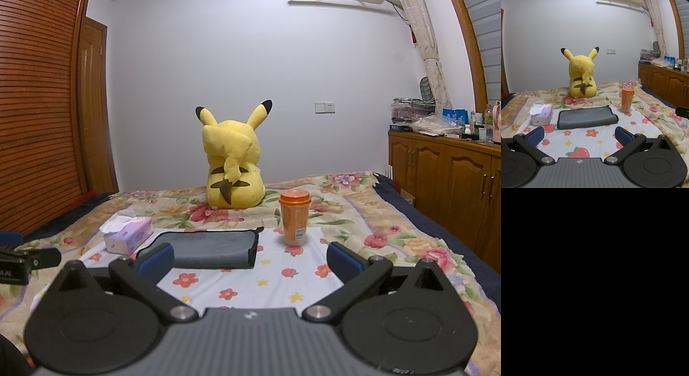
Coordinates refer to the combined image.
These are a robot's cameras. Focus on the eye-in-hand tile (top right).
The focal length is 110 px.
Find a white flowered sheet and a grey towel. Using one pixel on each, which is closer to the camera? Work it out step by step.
White flowered sheet: at (579, 141), depth ~ 42.1 cm
Grey towel: at (586, 118), depth ~ 56.4 cm
Depths: 42.1 < 56.4
Closer: white flowered sheet
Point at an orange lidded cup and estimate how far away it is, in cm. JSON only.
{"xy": [627, 100], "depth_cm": 59.3}
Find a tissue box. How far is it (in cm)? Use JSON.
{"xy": [542, 114], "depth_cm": 52.4}
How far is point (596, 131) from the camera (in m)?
0.480
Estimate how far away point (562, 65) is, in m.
1.771
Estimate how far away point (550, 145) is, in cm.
39.7
